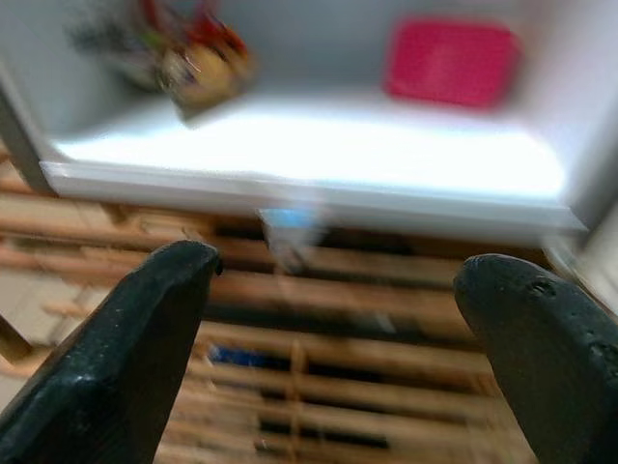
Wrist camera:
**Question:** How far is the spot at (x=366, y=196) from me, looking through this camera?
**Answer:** 0.263m

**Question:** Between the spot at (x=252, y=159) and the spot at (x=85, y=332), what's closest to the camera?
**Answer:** the spot at (x=85, y=332)

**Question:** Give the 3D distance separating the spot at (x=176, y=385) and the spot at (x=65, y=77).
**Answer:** 0.278m

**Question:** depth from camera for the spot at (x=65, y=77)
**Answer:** 0.273m

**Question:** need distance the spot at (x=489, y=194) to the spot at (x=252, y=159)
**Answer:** 0.162m

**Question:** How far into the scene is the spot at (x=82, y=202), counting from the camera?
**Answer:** 0.300m

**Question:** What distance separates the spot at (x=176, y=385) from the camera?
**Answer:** 0.079m

